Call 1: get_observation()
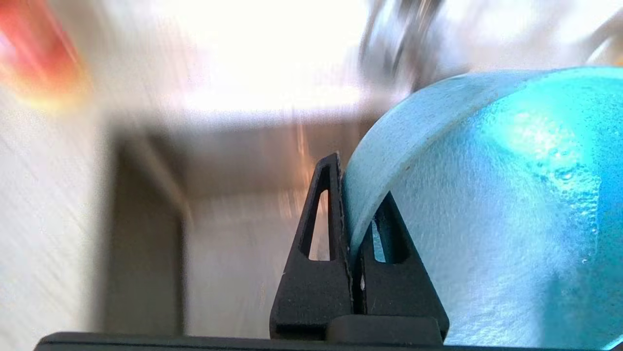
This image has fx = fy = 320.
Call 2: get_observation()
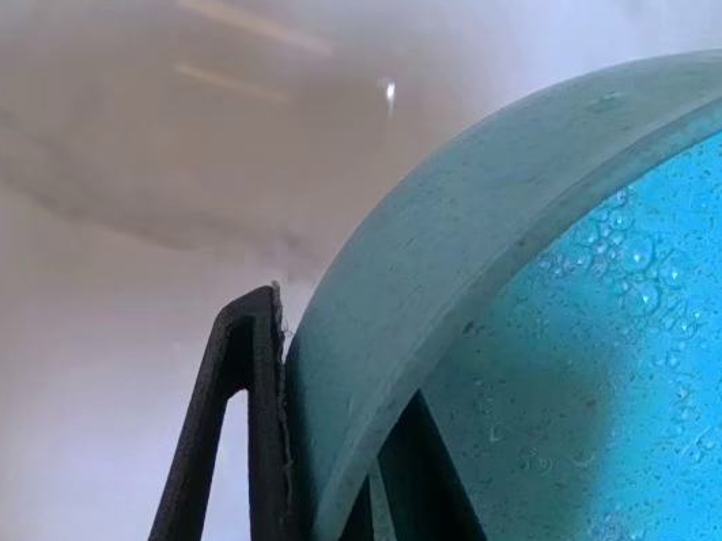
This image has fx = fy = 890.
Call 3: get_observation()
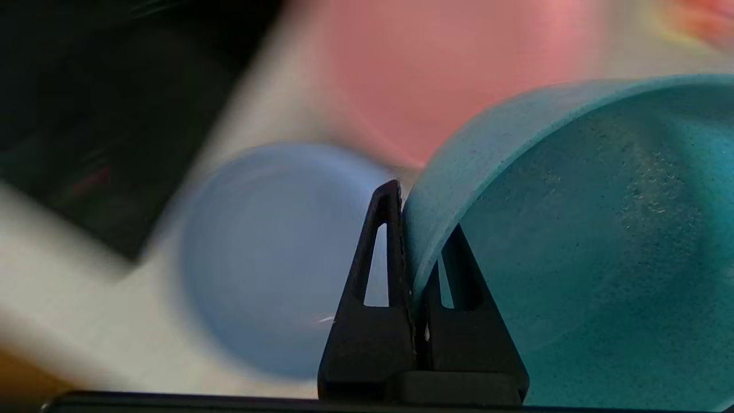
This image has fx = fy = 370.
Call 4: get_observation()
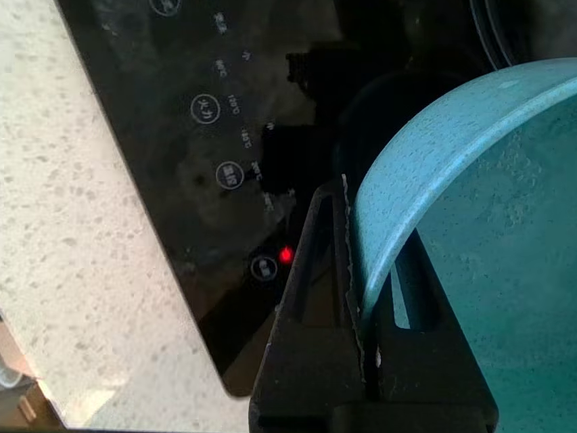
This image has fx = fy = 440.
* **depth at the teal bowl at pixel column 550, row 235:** 165 millimetres
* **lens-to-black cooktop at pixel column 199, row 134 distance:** 224 millimetres
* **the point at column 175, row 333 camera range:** 263 millimetres
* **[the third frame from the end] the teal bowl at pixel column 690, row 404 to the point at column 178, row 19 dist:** 289 millimetres
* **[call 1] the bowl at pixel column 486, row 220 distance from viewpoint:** 162 millimetres
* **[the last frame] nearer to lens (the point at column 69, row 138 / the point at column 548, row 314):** the point at column 548, row 314
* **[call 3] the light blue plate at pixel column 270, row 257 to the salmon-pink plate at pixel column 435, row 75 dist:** 208 millimetres
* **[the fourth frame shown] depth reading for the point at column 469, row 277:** 170 millimetres
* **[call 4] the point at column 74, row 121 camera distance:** 229 millimetres
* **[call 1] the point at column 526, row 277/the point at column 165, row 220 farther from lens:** the point at column 165, row 220
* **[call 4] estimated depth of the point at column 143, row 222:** 245 millimetres
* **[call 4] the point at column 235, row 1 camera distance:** 205 millimetres
